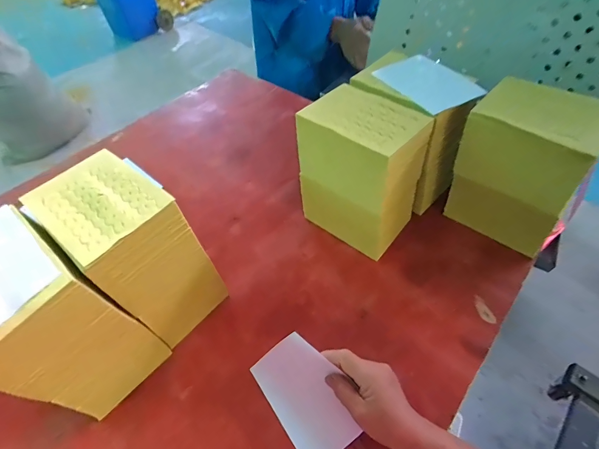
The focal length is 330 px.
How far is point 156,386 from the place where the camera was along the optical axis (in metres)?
0.461

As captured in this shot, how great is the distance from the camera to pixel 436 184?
22.76 inches

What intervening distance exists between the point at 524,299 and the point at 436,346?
124.9 cm

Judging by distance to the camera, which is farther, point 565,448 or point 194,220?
point 565,448

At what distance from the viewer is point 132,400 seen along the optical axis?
0.454 metres

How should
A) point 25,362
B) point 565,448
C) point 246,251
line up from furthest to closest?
point 565,448 → point 246,251 → point 25,362

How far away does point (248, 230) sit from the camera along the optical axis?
2.008 ft

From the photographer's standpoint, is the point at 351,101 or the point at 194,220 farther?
the point at 194,220

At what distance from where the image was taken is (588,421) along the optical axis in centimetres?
95.2

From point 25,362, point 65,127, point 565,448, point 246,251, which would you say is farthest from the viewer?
point 65,127

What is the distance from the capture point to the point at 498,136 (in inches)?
18.03

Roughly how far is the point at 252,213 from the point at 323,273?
183mm

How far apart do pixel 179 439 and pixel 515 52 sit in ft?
3.025

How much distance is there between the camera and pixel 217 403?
1.467ft

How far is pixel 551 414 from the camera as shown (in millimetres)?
1204

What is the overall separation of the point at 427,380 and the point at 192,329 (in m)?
0.341

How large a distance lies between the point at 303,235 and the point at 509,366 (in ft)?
3.893

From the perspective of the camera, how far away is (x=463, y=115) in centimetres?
46.9

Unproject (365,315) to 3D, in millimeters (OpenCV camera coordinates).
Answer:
(101, 139, 506)

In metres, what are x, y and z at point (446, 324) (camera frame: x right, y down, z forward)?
(0.220, 0.149, 0.499)

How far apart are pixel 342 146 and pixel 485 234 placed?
32.0 cm

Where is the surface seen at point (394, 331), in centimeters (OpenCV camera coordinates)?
(13.8, 15.7, 48.7)

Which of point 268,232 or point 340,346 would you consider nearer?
point 340,346
